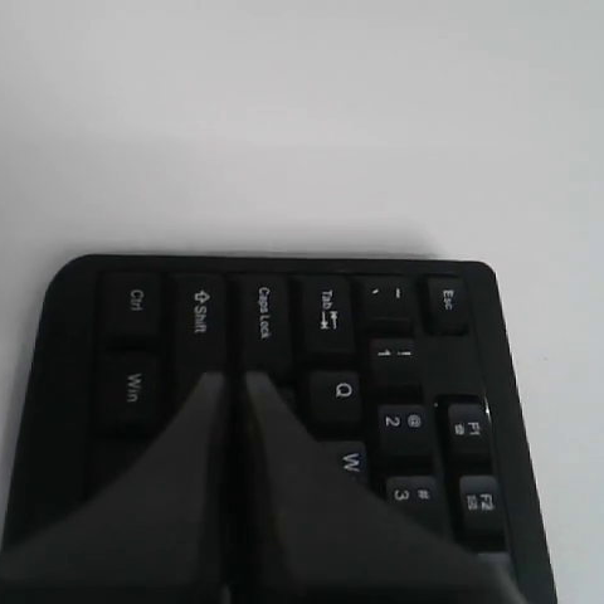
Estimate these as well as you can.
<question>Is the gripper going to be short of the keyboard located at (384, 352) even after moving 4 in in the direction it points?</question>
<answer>No.</answer>
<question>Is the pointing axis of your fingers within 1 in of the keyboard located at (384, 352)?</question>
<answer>No.</answer>
